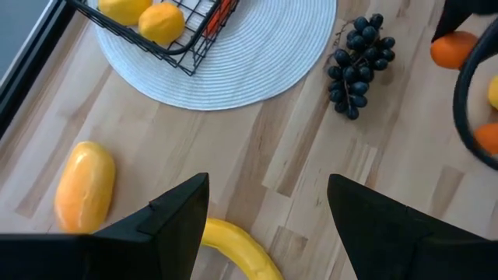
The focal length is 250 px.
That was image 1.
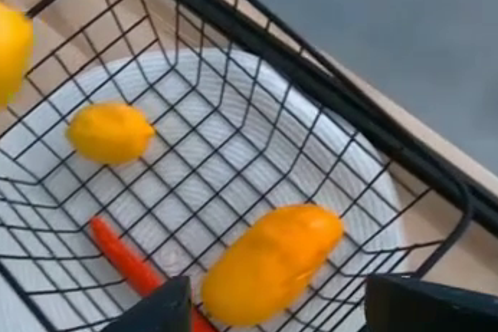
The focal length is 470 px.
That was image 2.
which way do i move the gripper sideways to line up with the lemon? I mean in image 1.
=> Left.
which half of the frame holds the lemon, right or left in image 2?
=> Left.
